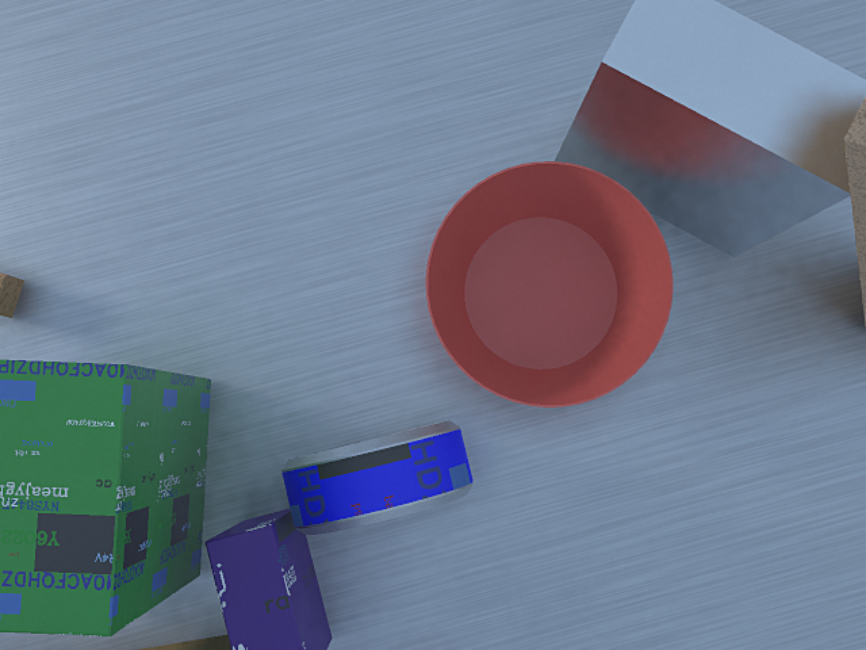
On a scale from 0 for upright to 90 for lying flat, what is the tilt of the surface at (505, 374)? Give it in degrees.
28
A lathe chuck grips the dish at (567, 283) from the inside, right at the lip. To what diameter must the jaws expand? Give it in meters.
0.11
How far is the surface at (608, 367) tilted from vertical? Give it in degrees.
25
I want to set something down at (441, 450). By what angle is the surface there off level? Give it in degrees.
49
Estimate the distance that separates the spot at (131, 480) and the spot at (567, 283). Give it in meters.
0.25
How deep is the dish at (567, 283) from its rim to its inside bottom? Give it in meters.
0.04
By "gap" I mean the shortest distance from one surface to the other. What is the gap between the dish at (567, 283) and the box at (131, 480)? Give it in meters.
0.11
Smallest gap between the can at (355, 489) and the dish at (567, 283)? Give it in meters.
0.02
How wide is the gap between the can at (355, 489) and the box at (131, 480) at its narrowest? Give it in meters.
0.04
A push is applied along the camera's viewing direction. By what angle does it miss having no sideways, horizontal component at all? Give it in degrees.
5
